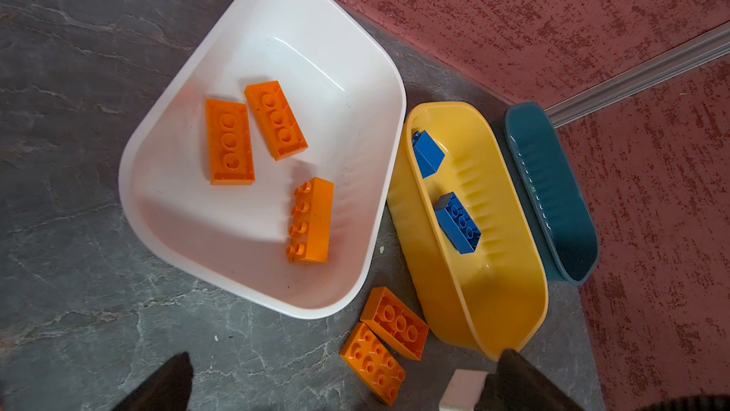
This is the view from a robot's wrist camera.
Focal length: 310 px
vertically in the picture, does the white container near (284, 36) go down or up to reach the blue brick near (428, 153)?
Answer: Down
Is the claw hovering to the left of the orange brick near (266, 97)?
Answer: No
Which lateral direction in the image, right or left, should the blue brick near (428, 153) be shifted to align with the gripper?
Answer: Left
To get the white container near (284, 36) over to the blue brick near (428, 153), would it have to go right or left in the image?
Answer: Right
